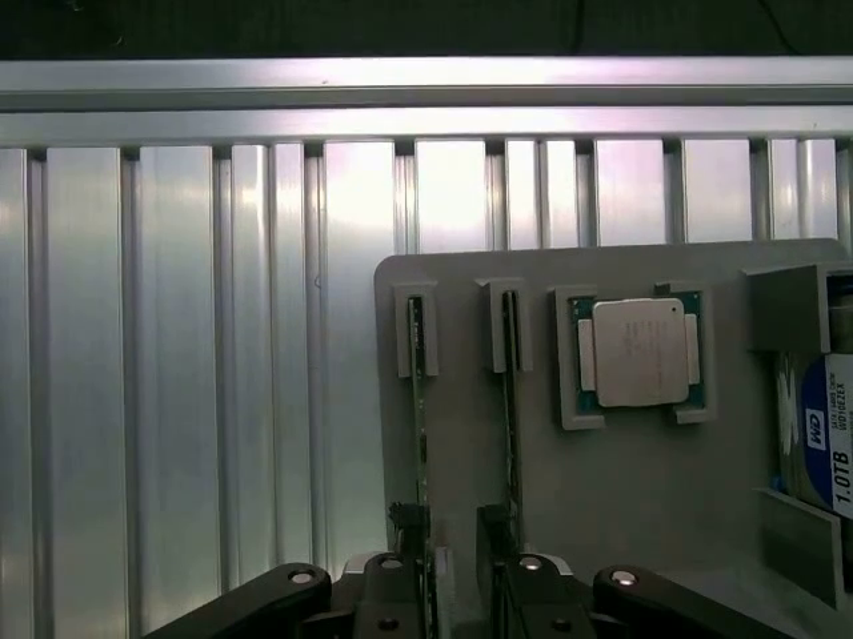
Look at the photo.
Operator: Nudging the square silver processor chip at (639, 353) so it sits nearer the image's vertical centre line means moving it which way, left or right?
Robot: left
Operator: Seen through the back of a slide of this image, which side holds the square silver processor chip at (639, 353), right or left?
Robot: left
